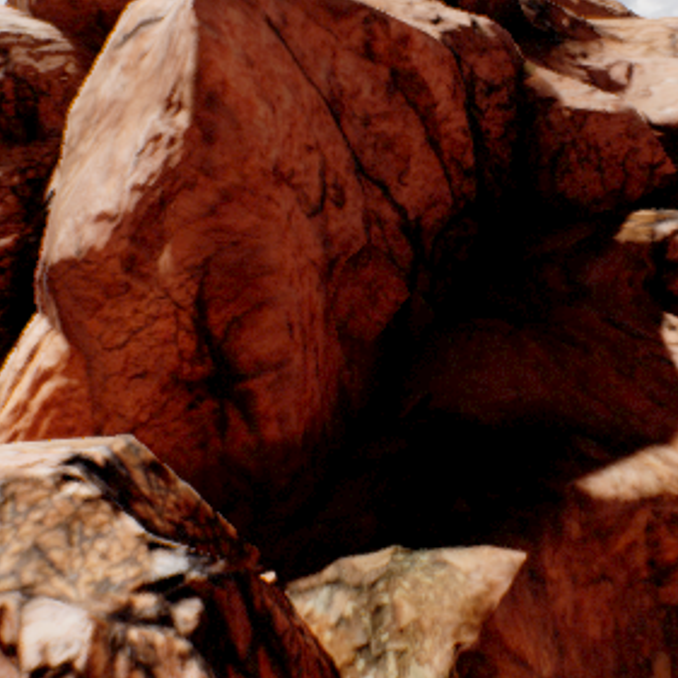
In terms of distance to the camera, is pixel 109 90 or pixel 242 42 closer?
pixel 242 42

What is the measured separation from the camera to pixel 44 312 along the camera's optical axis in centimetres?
2142

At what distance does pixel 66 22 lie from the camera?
96.5ft

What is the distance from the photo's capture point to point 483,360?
1924 centimetres

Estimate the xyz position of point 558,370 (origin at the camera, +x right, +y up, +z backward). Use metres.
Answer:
(5.54, -0.69, -19.20)

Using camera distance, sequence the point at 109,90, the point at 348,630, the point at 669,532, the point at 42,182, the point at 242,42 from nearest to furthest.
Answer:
the point at 348,630 < the point at 669,532 < the point at 242,42 < the point at 109,90 < the point at 42,182

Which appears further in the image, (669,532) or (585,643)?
(669,532)

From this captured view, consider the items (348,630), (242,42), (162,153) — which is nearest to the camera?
(348,630)

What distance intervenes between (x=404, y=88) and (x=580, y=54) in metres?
13.5

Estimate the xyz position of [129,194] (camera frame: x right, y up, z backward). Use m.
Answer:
(-4.44, 3.21, -16.80)

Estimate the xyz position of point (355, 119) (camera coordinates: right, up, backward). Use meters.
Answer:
(0.51, 6.44, -21.71)

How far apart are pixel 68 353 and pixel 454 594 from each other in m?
11.0

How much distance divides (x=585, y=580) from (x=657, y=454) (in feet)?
13.8

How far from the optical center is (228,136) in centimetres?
1636

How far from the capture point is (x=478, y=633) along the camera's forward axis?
438 inches

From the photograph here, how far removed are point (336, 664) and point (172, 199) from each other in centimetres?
905

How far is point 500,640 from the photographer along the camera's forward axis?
11421 millimetres

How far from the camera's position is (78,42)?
1121 inches

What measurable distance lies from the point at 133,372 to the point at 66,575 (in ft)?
26.1

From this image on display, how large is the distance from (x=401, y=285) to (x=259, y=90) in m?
6.74

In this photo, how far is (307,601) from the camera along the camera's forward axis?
1352cm

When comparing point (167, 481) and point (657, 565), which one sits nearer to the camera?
point (167, 481)

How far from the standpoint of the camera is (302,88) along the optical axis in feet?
63.7
